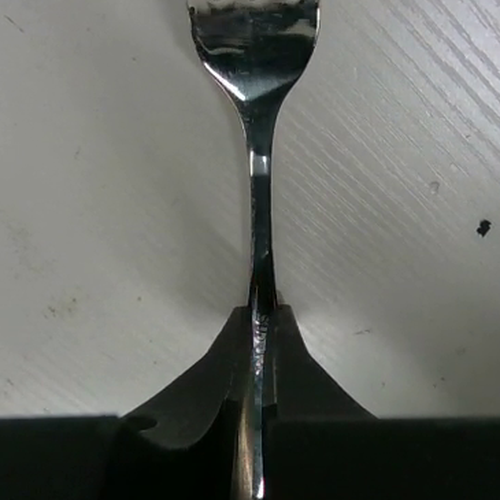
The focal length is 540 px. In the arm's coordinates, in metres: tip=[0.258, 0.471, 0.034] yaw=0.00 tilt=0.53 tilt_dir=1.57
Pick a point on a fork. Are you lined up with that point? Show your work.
Fork: pixel (252, 39)
Spot straight below the gripper: (266, 314)
Error right in the image: about 0.000 m
Error up in the image: about 0.071 m
Image right, in the arm's axes = (cos(yaw), sin(yaw)) = (cos(0.00), sin(0.00)) = (1.000, 0.000)
Image up, in the arm's axes = (-sin(yaw), cos(yaw)) = (0.000, 1.000)
Move = error right * image right + error up * image up = 0.000 * (1.000, 0.000) + 0.071 * (0.000, 1.000) = (0.000, 0.071) m
Target = tip + move = (0.258, 0.471) + (0.000, 0.071) = (0.258, 0.542) m
Length of the move = sqrt(0.000^2 + 0.071^2) = 0.071 m
Lined up (within 0.02 m)? 0.071 >= 0.02, so no
